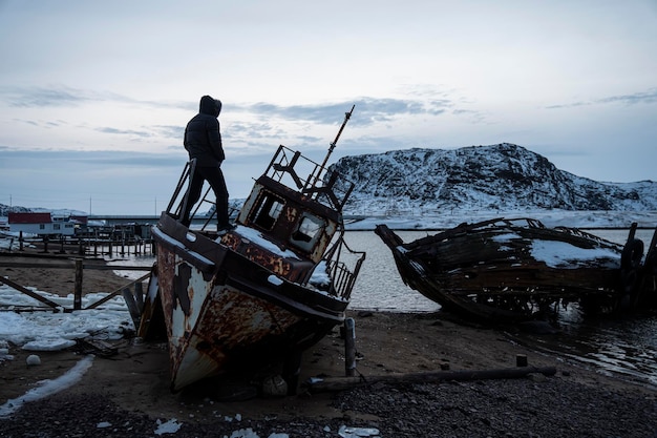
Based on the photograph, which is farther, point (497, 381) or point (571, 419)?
point (497, 381)

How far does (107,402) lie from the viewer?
6.94 metres

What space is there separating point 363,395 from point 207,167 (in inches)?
180

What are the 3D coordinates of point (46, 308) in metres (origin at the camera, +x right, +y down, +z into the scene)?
(-6.49, 2.05, 11.73)

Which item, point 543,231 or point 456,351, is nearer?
point 456,351

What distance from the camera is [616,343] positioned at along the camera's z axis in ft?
51.8

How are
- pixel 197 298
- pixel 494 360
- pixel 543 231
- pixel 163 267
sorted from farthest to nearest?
pixel 543 231 > pixel 494 360 > pixel 163 267 > pixel 197 298

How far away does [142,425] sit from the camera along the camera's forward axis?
6.35m

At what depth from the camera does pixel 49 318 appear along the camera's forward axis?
35.7ft

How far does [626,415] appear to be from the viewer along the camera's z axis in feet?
28.1

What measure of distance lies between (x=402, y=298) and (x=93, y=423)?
63.7 ft

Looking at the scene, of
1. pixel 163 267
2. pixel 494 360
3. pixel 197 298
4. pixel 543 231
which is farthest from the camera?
pixel 543 231

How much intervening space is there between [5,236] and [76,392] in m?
45.4

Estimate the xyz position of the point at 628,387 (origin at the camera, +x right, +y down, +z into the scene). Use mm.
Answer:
(6358, 3563, 10812)

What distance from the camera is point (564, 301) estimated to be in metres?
18.7

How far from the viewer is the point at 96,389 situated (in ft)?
24.3

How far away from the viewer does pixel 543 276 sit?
17.5 m

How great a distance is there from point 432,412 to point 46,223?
2469 inches

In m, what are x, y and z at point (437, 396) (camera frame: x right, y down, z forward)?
(1.76, 2.88, 8.27)

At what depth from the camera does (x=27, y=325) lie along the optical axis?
10.1 metres

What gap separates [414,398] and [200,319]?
11.8 feet

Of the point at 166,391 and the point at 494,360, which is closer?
the point at 166,391

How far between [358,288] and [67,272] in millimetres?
14434
